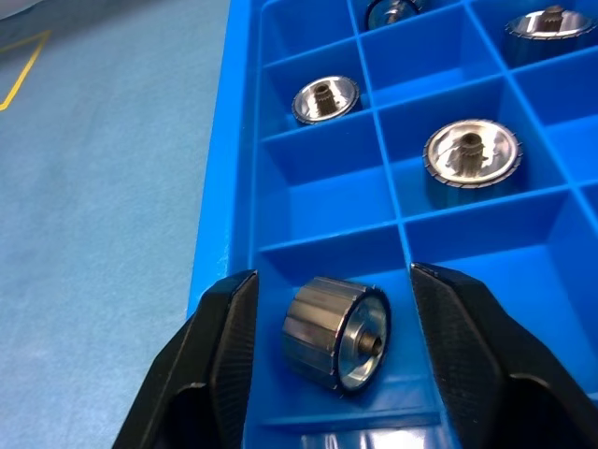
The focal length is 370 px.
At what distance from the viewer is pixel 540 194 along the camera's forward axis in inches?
4.51

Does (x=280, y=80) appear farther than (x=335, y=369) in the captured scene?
Yes

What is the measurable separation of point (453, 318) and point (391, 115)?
0.102 metres

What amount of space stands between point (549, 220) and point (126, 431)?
0.443 feet

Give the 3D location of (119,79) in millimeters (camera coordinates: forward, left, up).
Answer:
(345, 172, 139)

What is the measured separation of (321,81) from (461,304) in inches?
5.48

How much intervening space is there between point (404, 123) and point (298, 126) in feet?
0.201

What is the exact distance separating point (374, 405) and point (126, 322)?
0.446 feet

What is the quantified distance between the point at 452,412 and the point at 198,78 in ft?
0.977

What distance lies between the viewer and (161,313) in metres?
0.188

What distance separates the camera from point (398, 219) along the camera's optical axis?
124 mm

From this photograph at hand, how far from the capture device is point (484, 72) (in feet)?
0.532

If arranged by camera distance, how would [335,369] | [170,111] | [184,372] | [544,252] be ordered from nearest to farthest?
[184,372] → [335,369] → [544,252] → [170,111]

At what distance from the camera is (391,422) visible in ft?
0.354

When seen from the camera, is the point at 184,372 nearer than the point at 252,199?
Yes

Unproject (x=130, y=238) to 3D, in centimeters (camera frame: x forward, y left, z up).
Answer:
(22.6, 10.5, -0.7)

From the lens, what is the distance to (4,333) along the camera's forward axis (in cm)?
21.1

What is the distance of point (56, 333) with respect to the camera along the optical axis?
201 mm

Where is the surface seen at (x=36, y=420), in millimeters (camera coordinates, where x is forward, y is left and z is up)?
(176, 128, -93)

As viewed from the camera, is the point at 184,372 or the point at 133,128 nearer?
the point at 184,372

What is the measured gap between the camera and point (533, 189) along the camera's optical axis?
13.5cm

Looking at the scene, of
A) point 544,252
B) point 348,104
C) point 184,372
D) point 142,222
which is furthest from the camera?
point 142,222

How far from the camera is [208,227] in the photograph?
126mm
